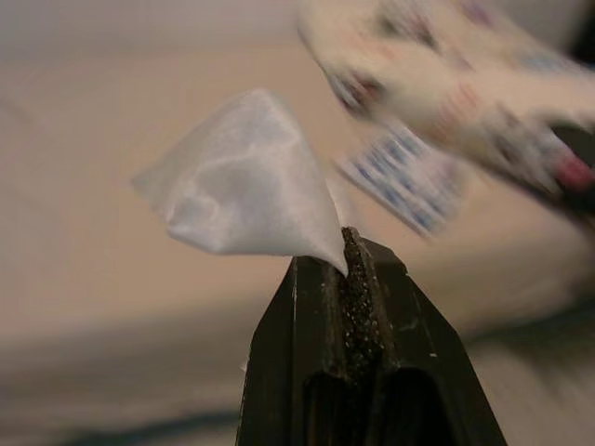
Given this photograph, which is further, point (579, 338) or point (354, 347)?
point (579, 338)

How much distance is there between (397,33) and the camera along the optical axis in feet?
3.400

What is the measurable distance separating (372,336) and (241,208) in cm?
3.7

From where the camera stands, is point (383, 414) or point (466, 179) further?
point (466, 179)

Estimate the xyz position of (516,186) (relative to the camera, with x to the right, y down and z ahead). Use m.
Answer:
(0.367, -0.055, 0.620)

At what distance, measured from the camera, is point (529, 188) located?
2.019ft

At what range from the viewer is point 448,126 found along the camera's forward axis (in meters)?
0.670

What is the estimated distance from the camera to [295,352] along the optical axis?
0.200 ft

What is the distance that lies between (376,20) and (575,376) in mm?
1025

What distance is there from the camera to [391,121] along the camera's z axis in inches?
29.38

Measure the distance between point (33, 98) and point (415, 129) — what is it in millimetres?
848

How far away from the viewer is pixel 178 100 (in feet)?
2.765

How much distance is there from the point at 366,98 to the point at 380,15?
1.601 ft

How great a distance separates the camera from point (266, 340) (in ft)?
0.220

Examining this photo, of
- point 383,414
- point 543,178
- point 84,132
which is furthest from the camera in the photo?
point 84,132

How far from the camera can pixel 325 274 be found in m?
0.075

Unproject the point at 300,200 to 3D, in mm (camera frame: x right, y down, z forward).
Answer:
(1, -4, 78)

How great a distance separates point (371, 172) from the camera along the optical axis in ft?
2.151

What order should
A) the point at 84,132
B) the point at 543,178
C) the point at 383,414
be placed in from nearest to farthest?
the point at 383,414, the point at 543,178, the point at 84,132

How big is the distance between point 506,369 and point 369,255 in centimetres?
95.5

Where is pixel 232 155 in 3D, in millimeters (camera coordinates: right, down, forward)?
(-14, -14, 84)

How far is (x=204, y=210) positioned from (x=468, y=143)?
670 millimetres

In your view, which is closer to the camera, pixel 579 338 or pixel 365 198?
pixel 365 198
